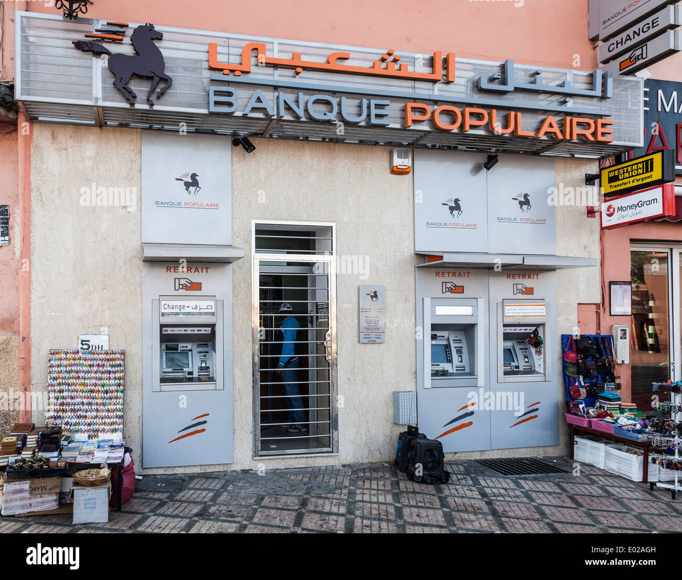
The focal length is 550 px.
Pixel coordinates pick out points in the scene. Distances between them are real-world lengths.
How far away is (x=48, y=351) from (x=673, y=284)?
8.44 m

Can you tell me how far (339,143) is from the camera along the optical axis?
6.83 metres

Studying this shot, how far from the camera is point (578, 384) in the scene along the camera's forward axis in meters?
7.30

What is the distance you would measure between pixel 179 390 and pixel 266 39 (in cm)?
402

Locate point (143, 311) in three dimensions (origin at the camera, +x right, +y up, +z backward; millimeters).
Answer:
(-2199, -242, -6176)

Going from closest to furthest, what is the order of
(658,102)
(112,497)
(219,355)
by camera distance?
(112,497) → (219,355) → (658,102)

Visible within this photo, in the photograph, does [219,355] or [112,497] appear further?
[219,355]

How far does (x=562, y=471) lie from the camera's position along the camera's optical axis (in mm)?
6680

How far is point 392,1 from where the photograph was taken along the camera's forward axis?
7125 millimetres

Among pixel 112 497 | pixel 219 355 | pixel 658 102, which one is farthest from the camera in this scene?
pixel 658 102

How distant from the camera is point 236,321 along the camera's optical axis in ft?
21.2

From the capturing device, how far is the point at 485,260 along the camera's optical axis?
260 inches

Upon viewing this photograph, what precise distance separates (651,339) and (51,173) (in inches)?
327

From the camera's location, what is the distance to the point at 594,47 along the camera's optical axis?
7.81m

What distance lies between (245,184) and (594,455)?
17.8 ft

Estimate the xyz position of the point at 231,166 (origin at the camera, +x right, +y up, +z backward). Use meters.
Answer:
(-1.28, 1.44, -6.48)

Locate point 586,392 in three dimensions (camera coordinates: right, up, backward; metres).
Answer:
(3.22, -1.35, -7.29)

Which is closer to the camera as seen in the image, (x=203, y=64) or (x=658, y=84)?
(x=203, y=64)

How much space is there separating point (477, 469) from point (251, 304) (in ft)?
10.9

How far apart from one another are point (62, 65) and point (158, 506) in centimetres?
444

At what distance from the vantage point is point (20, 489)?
491 cm

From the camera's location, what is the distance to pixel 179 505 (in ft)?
17.3
